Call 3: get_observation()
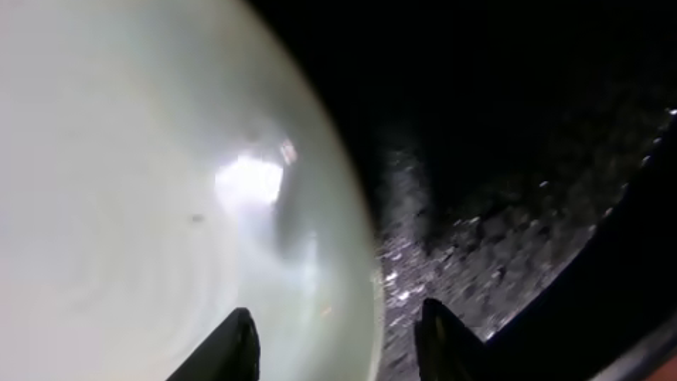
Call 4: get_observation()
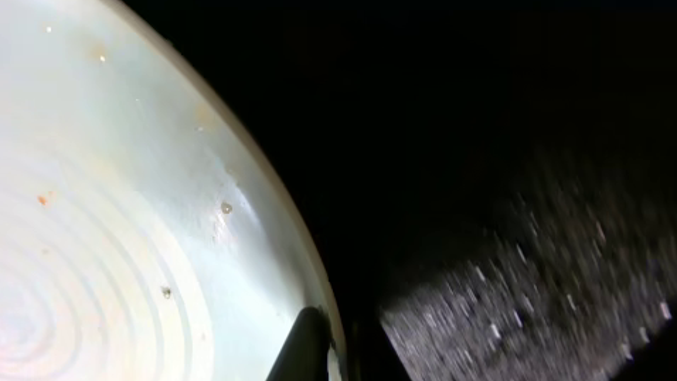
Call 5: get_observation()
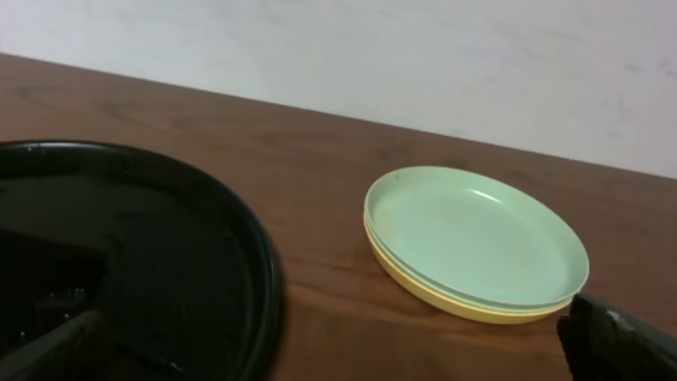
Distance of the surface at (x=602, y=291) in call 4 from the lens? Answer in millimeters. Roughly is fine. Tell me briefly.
It's about 93 mm away.
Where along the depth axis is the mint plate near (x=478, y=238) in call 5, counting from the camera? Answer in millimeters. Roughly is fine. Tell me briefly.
The camera is 417 mm from the mint plate near (x=478, y=238) in call 5.
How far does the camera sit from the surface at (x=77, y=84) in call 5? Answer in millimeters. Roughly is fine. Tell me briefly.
576 mm, roughly.
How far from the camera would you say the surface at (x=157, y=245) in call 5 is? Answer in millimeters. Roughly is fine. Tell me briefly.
The surface at (x=157, y=245) in call 5 sits about 350 mm away.
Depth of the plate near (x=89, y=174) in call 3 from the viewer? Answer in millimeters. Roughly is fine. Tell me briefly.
I'd estimate 113 mm.
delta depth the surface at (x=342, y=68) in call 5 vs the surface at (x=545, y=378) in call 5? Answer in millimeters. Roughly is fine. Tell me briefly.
Around 274 mm deeper.
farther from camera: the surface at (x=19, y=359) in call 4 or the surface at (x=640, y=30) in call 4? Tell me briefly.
The surface at (x=19, y=359) in call 4, I'd say.
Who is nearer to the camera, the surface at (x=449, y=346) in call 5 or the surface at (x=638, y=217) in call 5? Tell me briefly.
Looks like the surface at (x=449, y=346) in call 5.
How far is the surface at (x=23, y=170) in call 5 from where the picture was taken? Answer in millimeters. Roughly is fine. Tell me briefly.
It's 395 mm away.
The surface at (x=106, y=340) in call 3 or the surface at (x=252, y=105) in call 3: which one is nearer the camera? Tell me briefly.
That would be the surface at (x=252, y=105) in call 3.
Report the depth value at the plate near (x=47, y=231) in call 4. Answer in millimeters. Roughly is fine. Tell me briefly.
Looks like 106 mm.
